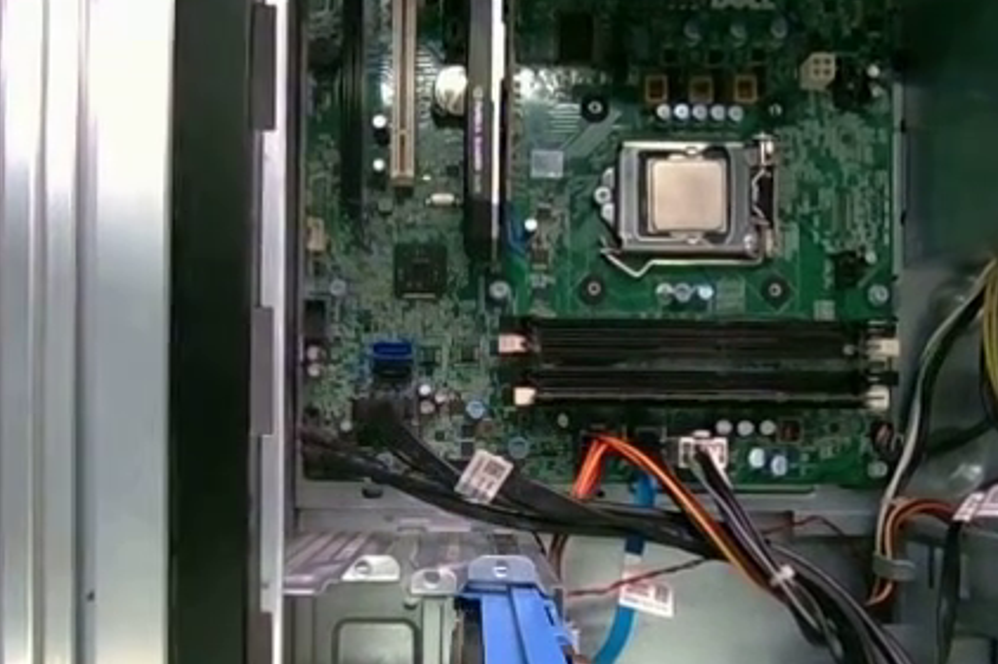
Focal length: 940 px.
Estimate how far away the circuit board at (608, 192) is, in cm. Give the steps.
Real size: about 24.2 cm
Opposite edges: (307, 186), (893, 198)
Apparent size = sqrt((893 - 307)^2 + (198 - 186)^2) = 586 px
Distance from the camera = focal length * real size / apparent size = 940 * 24.2 / 586 = 38.8 cm
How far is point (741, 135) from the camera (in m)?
0.38
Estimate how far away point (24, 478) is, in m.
0.40
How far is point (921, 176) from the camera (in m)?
0.38
